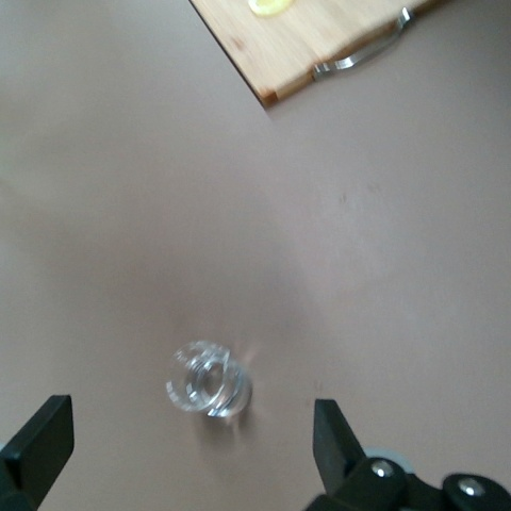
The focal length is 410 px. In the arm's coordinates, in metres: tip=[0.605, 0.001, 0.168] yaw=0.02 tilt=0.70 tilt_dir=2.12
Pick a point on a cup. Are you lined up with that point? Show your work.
Cup: at (209, 379)
Spot straight below the gripper: (297, 432)
Offset right in the picture ≈ -0.071 m
Offset up in the picture ≈ 0.044 m
Picture right, in the arm's axes = (cos(yaw), sin(yaw)) = (cos(0.02), sin(0.02)) = (1.000, 0.020)
Picture up, in the arm's axes = (-sin(yaw), cos(yaw)) = (-0.020, 1.000)
Move = offset right × picture right + offset up × picture up = -0.071 × (1.000, 0.020) + 0.044 × (-0.020, 1.000) = (-0.072, 0.043) m
Goal = tip + move = (0.605, 0.001) + (-0.072, 0.043) = (0.533, 0.044) m
Distance to move = √((-0.072)² + 0.043²) = 0.084 m
Lined up (within 0.02 m)? 0.084 ≥ 0.02, so no
